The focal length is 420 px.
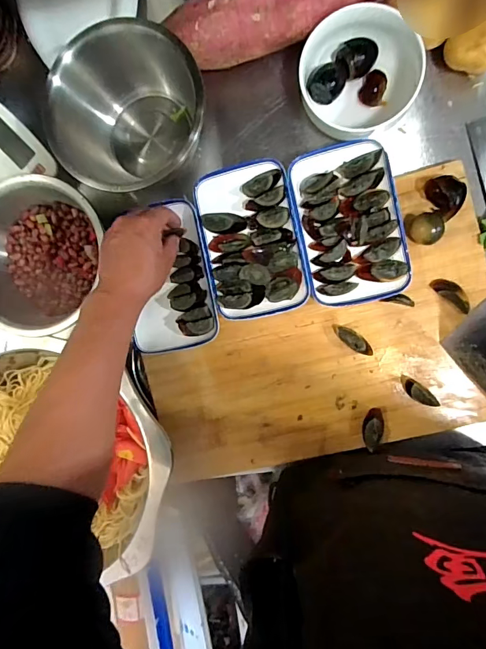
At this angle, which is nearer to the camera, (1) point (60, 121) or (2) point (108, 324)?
(2) point (108, 324)

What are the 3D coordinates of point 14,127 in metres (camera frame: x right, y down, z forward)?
(-0.303, -0.262, 0.561)

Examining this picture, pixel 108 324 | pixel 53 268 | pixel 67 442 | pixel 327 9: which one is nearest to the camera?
pixel 67 442

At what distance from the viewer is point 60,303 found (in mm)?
594

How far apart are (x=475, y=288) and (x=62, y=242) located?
0.543 m

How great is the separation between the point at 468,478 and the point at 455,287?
0.743 feet

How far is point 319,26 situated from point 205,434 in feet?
1.710

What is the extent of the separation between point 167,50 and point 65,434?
0.403 m

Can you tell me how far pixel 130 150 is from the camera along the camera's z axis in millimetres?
598

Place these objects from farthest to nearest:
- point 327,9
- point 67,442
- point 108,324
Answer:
point 327,9 → point 108,324 → point 67,442

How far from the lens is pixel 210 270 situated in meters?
0.535

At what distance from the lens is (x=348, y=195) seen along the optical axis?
0.504 meters

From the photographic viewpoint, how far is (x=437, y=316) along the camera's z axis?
507 mm

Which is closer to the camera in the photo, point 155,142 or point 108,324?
point 108,324

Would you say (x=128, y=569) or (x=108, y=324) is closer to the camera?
(x=108, y=324)

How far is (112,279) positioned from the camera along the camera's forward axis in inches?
16.80

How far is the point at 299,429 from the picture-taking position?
54.6 cm

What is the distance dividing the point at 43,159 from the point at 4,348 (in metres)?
0.256

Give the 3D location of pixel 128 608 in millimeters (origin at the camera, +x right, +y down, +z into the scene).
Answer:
(-208, 514, 759)

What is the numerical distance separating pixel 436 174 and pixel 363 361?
0.244 metres

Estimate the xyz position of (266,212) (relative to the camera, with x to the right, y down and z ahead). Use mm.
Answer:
(29, -141, 524)

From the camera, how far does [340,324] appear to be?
20.80 inches

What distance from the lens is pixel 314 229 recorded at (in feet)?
1.680
